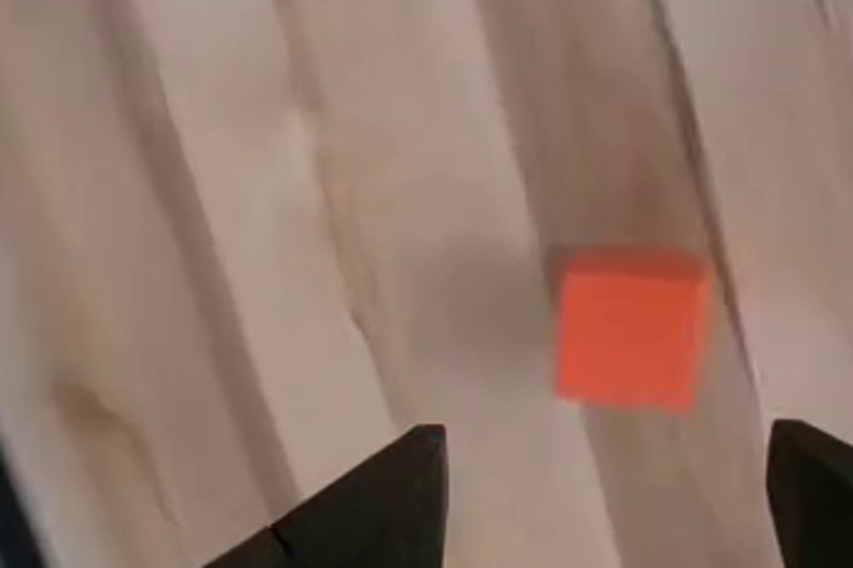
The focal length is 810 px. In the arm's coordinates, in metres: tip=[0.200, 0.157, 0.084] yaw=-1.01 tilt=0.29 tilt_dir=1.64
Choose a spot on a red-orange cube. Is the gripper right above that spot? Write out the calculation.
Red-orange cube: pixel (633, 291)
Going straight down, the gripper lands at: (668, 344)
Error right in the image ≈ -0.008 m
Error up in the image ≈ 0.010 m
Image right, in the arm's axes = (cos(yaw), sin(yaw)) = (cos(-1.01), sin(-1.01)) = (0.532, -0.847)
Image up, in the arm's axes = (-sin(yaw), cos(yaw)) = (0.847, 0.532)
Move = error right × image right + error up × image up = -0.008 × (0.532, -0.847) + 0.010 × (0.847, 0.532) = (0.004, 0.012) m
Goal = tip + move = (0.200, 0.157) + (0.004, 0.012) = (0.204, 0.169) m
Length of the move = √(0.004² + 0.012²) = 0.013 m
Lined up (within 0.02 m)? 0.013 < 0.02, so yes
